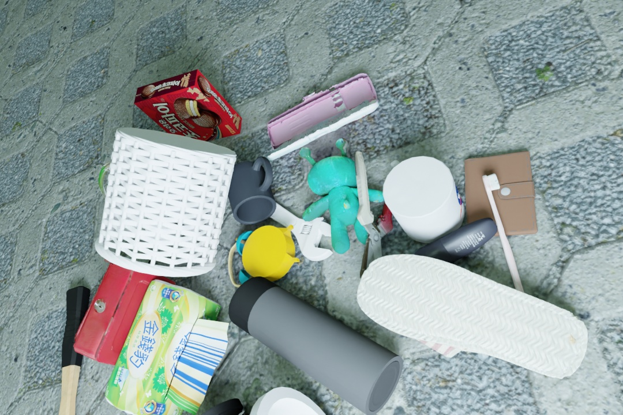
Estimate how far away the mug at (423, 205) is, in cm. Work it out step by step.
Edge pixels: (404, 160), (441, 235)
True size ≈ 11.7 cm
Apparent size = √((441 − 404)² + (235 − 160)²) = 84 px
Focal length ≈ 530 px
Distance = focal length × true size ÷ apparent size = 530 × 11.7 ÷ 84 = 73.8 cm
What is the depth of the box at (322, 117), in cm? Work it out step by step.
Edge pixels: (269, 138), (374, 87)
True size ≈ 19.6 cm
Apparent size = √((374 − 269)² + (138 − 87)²) = 117 px
Distance = focal length × true size ÷ apparent size = 530 × 19.6 ÷ 117 = 88.8 cm
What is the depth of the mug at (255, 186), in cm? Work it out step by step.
Edge pixels: (257, 158), (257, 223)
True size ≈ 10.6 cm
Apparent size = 223 − 158 = 65 px
Distance = focal length × true size ÷ apparent size = 530 × 10.6 ÷ 65 = 86.4 cm
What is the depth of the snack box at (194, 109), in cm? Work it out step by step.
Edge pixels: (135, 105), (230, 105)
True size ≈ 17.9 cm
Apparent size = 230 − 135 = 95 px
Distance = focal length × true size ÷ apparent size = 530 × 17.9 ÷ 95 = 99.9 cm
